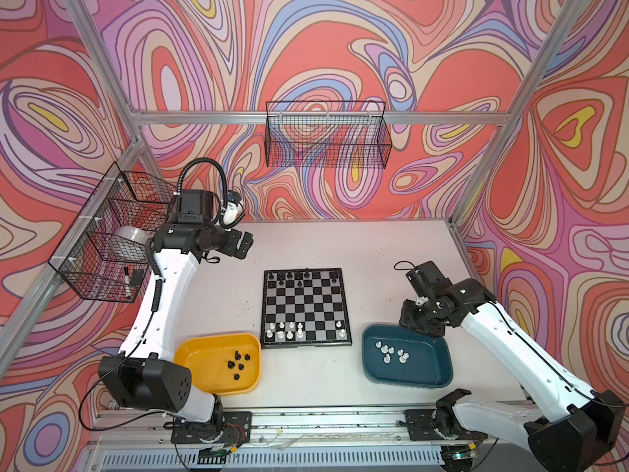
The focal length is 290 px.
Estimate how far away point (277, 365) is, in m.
0.862
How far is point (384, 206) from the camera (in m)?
1.240
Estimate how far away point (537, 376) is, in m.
0.427
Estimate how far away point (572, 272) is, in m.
0.718
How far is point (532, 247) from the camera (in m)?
0.847
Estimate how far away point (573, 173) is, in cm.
72.6
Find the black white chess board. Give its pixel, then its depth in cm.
(301, 307), 95.6 cm
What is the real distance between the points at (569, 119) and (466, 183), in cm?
42.4
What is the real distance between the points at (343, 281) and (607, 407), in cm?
70.7
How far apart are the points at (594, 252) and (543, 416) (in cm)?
46.1
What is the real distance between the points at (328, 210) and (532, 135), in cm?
71.7
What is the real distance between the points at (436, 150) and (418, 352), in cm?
70.9
